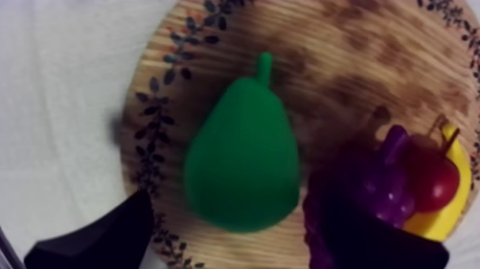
Sweeping the gripper from the image's right edge toward its left edge, which object does it meet first, the pear or the grapes at <386, 187>?
Answer: The grapes
Scanning the image column by column from left to right, which do you reach first, the pear or the grapes at <386, 187>?
Answer: The pear
